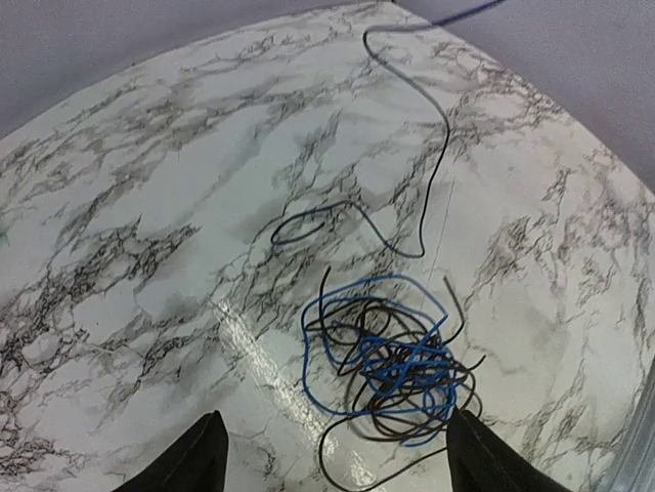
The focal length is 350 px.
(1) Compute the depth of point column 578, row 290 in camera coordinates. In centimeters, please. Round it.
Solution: 27 centimeters
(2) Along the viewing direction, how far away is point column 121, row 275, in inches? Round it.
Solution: 9 inches
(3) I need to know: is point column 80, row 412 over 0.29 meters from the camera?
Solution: no
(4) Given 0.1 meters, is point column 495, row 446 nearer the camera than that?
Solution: yes
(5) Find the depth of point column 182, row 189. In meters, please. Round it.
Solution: 0.28 meters
